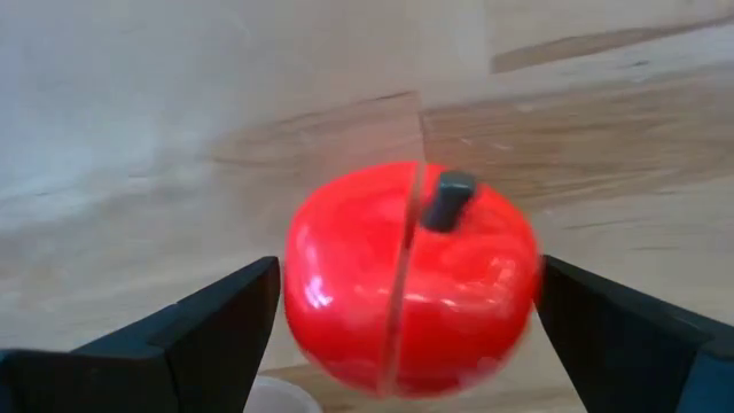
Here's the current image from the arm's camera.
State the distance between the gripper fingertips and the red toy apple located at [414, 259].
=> ~3.4 centimetres
